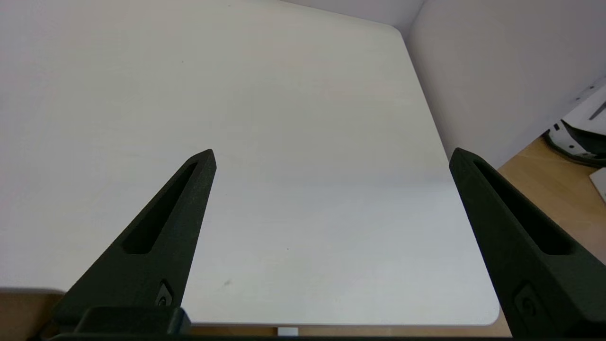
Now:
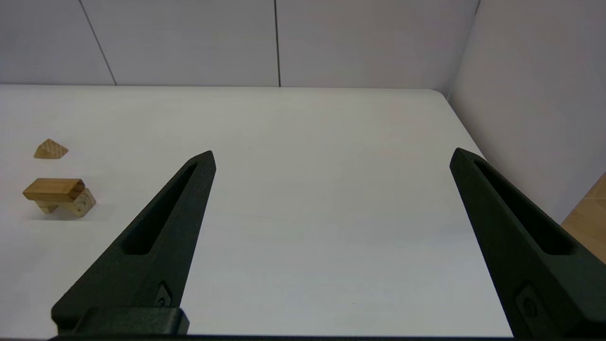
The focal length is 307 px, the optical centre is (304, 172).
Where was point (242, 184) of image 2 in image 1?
[172, 103]
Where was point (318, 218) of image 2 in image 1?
[256, 151]
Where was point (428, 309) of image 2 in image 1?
[353, 252]
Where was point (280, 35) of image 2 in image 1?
out of view
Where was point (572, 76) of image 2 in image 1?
[528, 41]
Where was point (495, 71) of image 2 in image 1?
[458, 19]
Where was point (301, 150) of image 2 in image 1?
[244, 71]
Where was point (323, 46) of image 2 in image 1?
out of view
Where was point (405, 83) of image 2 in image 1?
[366, 13]
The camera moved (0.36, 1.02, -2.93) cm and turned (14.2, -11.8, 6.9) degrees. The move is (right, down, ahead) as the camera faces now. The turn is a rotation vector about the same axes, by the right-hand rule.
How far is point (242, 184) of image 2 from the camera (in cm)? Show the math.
Same point in image 1: (172, 103)
Lens distortion: small
Corrected for the turn = (172, 103) rotated by (-14.2, 11.8, -6.9) degrees = (241, 193)
Parallax in y = 193 - 184 = 9 px, too small to triangulate
Depth by eye: about 43.8 cm
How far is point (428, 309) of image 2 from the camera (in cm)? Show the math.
Same point in image 1: (353, 252)
Lens distortion: small
Corrected for the turn = (353, 252) rotated by (-14.2, 11.8, -6.9) degrees = (447, 337)
Parallax in y = 337 - 309 = 28 px
Pixels from centre = 337 - 172 = 165 px
Depth = (focal length * move down - pixels from centre * move ahead) / parallax = (307 * 1.02 - 165 * (-2.93)) / 28 = (313.14 - (-483.45)) / 28 = 796.59 / 28 = 28.4 cm
